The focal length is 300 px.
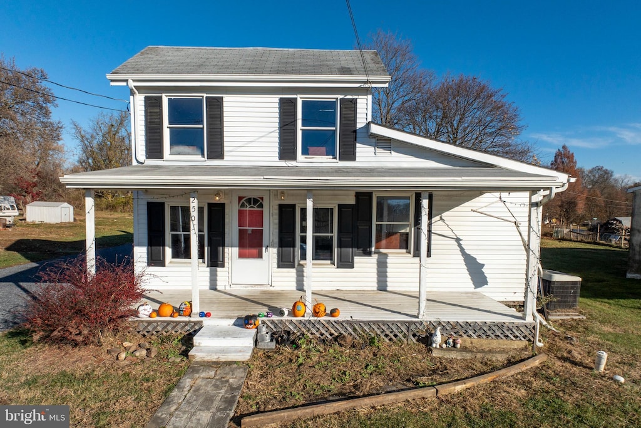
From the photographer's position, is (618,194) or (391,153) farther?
(618,194)

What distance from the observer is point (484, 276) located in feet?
22.1

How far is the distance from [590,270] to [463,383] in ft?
39.3

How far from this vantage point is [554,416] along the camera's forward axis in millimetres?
3410

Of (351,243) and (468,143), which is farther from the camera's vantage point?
(468,143)

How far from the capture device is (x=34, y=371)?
13.0 feet

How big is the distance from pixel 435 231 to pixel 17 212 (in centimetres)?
2672

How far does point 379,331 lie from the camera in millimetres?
5066

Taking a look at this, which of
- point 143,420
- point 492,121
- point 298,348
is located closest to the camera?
point 143,420

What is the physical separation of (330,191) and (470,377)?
4.19 m

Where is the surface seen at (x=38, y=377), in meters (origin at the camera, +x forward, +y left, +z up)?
(3.83, 3.65, -2.11)

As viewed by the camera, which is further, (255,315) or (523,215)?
(523,215)

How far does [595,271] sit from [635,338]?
8.03 metres

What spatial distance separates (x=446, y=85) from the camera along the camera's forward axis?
781 inches

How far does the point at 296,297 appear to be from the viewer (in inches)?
243

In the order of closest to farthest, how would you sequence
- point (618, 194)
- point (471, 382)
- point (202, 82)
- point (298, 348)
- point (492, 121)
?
1. point (471, 382)
2. point (298, 348)
3. point (202, 82)
4. point (492, 121)
5. point (618, 194)

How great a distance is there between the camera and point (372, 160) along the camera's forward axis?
6.60 metres

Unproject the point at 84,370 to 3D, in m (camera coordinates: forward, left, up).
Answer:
(4.04, 3.22, -2.14)

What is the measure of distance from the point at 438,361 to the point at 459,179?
2.91 meters

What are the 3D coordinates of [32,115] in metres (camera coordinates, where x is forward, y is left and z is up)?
(19.73, 19.23, 6.56)

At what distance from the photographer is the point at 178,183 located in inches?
195

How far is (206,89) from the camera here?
6.52 m

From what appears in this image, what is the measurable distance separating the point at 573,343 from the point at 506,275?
1726 millimetres
